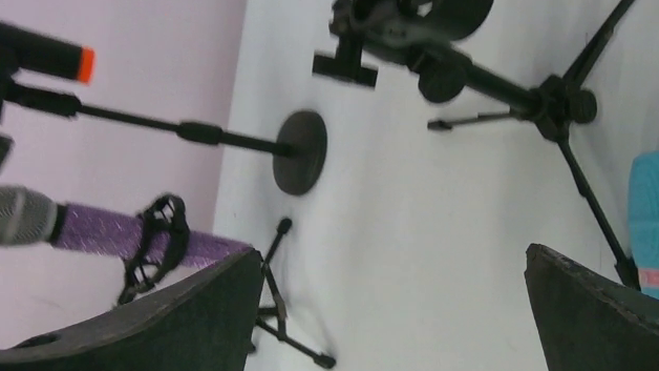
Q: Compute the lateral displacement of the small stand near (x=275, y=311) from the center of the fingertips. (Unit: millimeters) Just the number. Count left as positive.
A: +143
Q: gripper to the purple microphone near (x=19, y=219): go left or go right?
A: left
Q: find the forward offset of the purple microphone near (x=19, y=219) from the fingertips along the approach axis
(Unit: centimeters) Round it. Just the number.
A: 13
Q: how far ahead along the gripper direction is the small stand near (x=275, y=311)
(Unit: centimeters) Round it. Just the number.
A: 16
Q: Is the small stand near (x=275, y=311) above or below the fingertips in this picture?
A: below
